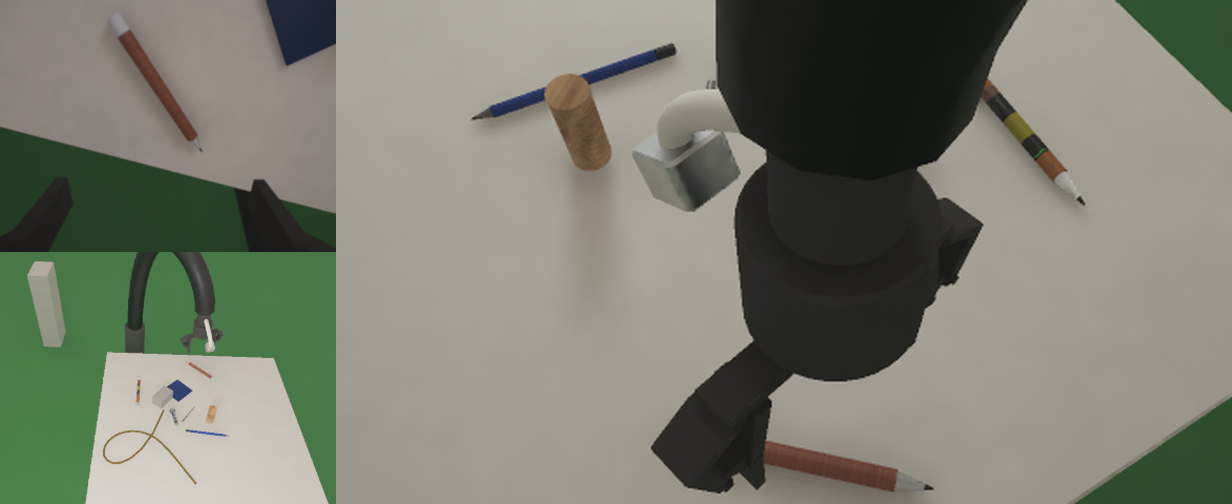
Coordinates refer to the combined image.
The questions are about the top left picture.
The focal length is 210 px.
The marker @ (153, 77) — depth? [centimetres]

About 17.6 cm from the camera.

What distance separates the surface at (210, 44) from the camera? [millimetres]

It's roughly 170 mm from the lens.

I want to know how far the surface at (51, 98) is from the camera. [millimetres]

Its depth is about 209 mm.

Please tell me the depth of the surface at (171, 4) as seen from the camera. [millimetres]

Close to 158 mm.

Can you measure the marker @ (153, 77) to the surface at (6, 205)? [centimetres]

I get 199.6 cm.

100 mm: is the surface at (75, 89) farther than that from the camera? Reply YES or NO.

YES

